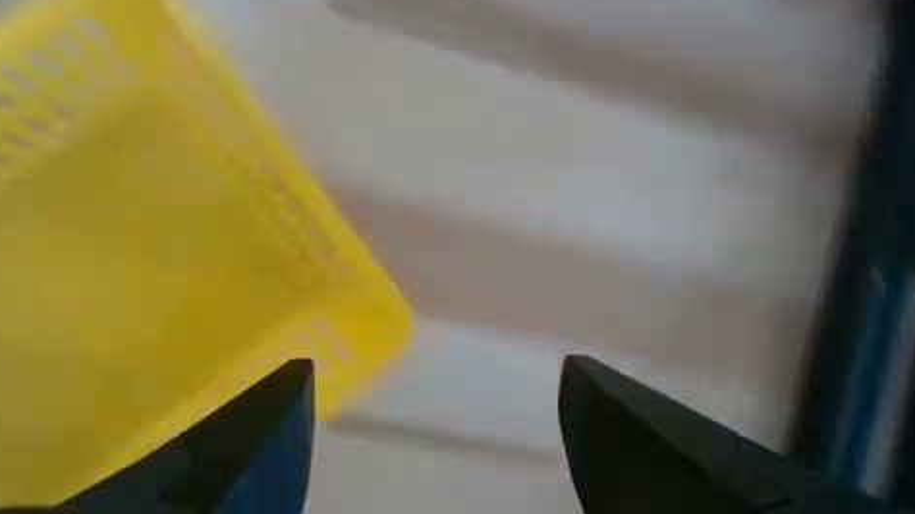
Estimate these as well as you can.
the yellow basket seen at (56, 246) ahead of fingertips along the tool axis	8.8 cm.
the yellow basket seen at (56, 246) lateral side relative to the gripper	Left.
